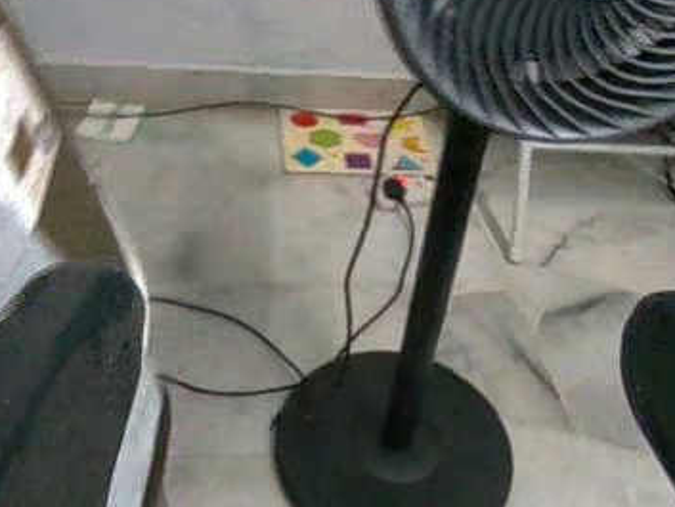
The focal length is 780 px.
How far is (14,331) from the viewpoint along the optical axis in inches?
3.07

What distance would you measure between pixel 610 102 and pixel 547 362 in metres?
0.653

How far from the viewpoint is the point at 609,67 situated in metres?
0.476

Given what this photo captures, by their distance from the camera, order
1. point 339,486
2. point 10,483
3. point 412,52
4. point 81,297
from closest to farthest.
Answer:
1. point 10,483
2. point 81,297
3. point 412,52
4. point 339,486

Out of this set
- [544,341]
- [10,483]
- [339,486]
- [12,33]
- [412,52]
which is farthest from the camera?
[544,341]

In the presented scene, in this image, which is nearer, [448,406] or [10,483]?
[10,483]

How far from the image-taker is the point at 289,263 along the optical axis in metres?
1.167

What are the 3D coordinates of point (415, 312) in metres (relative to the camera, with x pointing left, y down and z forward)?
(-0.079, 0.061, 0.786)

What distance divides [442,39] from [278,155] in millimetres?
911

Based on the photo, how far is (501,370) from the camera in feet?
3.474

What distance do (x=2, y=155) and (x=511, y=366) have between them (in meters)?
0.893

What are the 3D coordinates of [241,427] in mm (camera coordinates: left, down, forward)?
(117, 215, 955)

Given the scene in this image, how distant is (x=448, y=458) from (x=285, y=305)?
321mm

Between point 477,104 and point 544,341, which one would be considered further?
point 544,341

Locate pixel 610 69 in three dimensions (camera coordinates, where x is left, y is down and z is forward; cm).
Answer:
(-16.7, -11.2, 47.7)

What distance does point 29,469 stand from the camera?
0.214ft

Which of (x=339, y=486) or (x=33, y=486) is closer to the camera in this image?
(x=33, y=486)

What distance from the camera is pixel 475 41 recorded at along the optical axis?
465mm

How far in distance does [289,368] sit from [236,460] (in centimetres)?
15.1

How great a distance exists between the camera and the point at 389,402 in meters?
0.888

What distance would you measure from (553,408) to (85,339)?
1.013 meters

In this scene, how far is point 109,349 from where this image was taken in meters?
0.088

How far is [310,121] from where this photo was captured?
4.707ft
